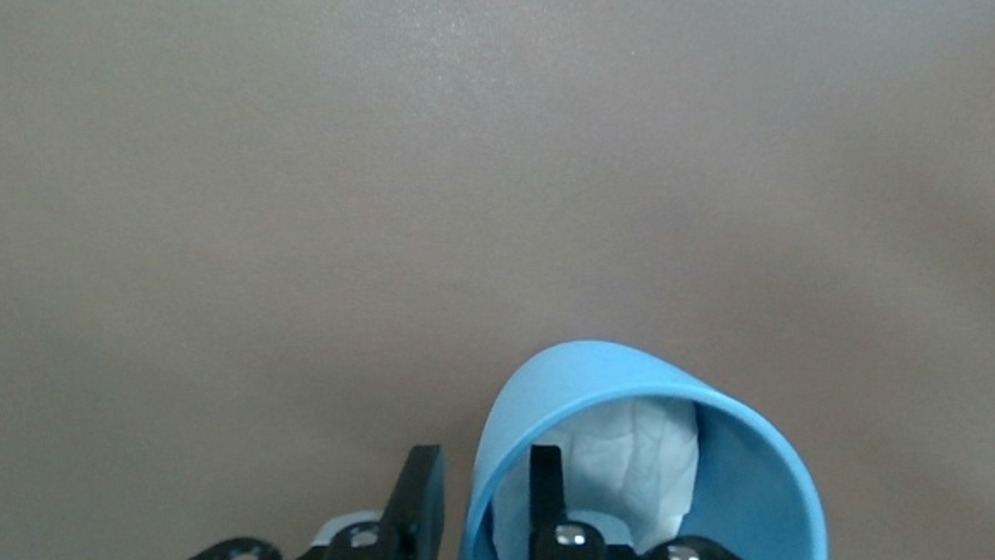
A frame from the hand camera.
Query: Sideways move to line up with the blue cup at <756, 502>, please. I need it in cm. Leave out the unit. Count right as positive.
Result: 7.1
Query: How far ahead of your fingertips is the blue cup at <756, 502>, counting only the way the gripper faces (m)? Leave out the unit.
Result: 0.011
